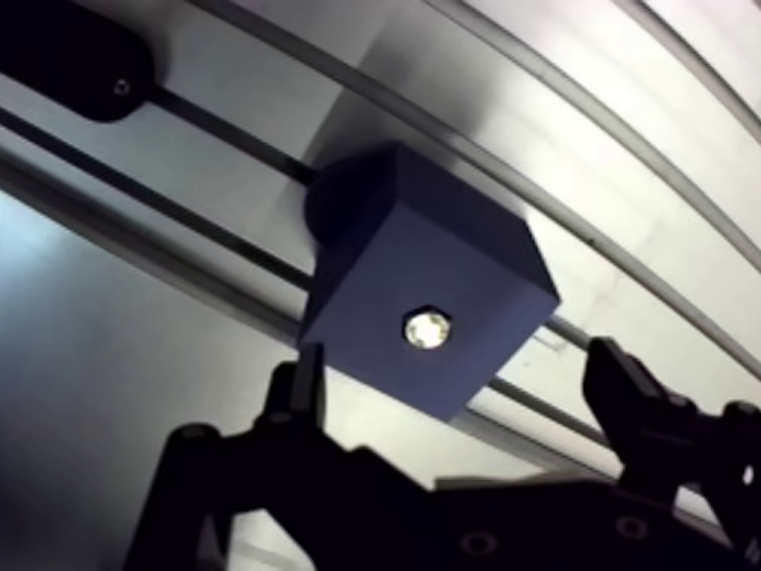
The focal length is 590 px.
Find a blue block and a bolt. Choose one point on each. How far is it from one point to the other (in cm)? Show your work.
Blue block: at (383, 251), depth ≈ 20.3 cm
Bolt: at (426, 327), depth ≈ 21.7 cm
Difference across the image ≈ 3.2 cm
Depth difference = 21.7 - 20.3 = 1.4 cm
Straight-line distance = √(difference across the image² + depth difference²) = √(3.2² + 1.4²) = 3.5 cm
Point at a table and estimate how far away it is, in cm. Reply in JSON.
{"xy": [717, 182], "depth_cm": 24.8}
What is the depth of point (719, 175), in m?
0.245
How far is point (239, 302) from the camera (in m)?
0.299
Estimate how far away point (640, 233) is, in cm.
26.6
